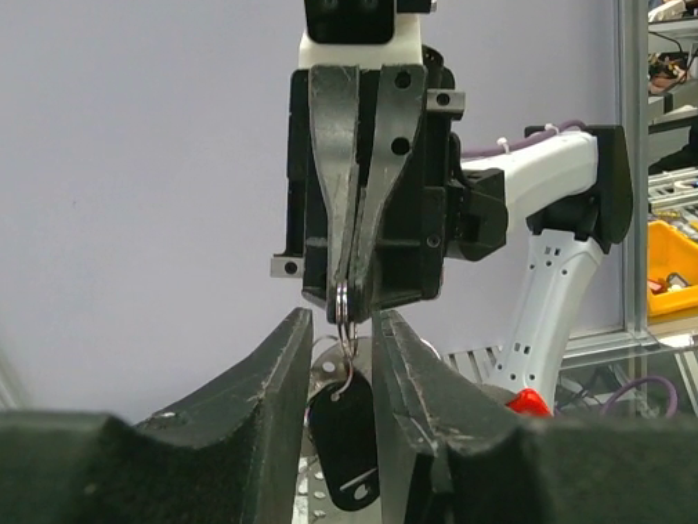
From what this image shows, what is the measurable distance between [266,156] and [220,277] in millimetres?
202

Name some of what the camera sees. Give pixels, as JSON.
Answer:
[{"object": "hanging black tag", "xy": [350, 438]}, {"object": "keyring", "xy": [343, 303]}]

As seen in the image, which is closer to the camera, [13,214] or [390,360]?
[390,360]

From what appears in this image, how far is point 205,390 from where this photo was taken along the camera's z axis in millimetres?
89

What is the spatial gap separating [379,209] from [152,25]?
2.024 feet

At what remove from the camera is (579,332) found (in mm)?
844

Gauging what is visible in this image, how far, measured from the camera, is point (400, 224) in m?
0.228

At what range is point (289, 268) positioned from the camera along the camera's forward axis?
25.0 cm

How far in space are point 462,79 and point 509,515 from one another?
711mm

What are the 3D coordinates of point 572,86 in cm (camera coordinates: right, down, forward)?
(29.1, -22.9, 69.1)

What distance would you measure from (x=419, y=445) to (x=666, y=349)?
854mm

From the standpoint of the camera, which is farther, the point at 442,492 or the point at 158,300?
the point at 158,300

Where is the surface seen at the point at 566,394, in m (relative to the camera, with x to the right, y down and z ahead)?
(0.304, 0.186, 0.750)

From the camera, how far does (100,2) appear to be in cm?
66.0

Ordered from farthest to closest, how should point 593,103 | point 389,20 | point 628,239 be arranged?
1. point 628,239
2. point 593,103
3. point 389,20

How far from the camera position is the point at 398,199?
22.7cm

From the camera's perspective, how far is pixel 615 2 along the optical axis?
0.636 metres

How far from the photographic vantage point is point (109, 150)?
0.739 m
